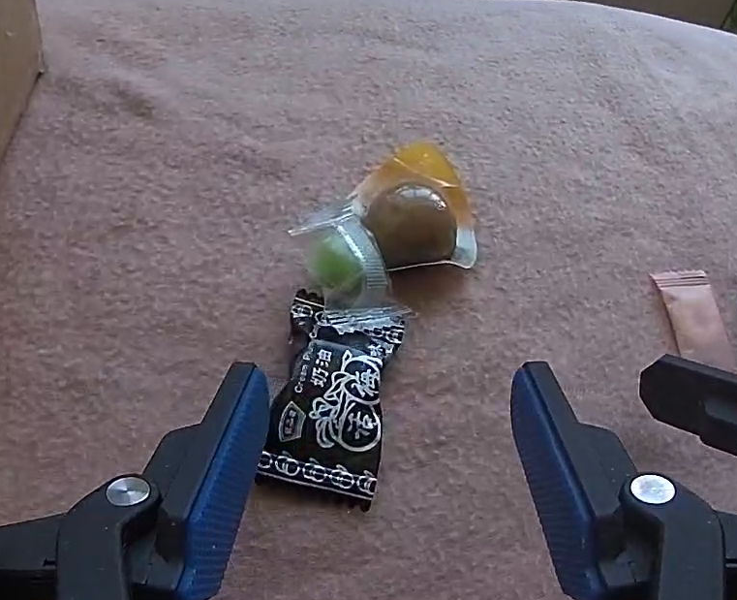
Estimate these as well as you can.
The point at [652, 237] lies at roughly 19 cm from the camera.
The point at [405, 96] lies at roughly 21 cm from the camera.
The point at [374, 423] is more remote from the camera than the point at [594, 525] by 6 cm.
